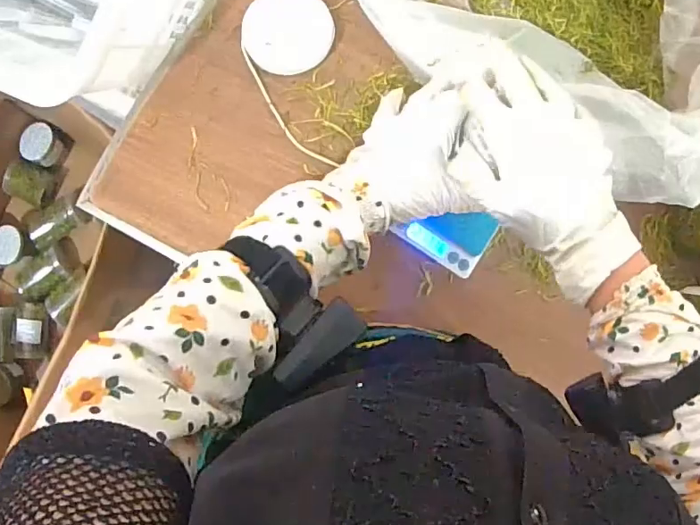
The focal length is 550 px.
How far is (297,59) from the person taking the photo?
50.3cm

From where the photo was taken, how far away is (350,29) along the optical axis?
1.722ft

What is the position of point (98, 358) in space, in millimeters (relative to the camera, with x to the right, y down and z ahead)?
(-128, 42, 253)

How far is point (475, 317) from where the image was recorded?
52.8cm

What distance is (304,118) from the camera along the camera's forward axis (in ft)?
1.69

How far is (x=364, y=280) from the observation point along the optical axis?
1.731 ft

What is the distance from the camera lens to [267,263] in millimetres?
334

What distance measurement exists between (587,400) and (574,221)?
13.2 centimetres

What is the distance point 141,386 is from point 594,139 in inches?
13.50

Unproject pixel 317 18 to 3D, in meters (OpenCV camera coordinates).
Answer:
(-0.039, -0.237, 0.496)

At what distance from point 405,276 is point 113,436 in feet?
1.17

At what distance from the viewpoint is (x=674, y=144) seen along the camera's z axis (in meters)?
0.44

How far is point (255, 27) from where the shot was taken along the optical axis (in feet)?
1.59

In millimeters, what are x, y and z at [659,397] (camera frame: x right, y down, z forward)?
(199, 83, 307)

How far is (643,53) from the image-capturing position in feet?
1.83
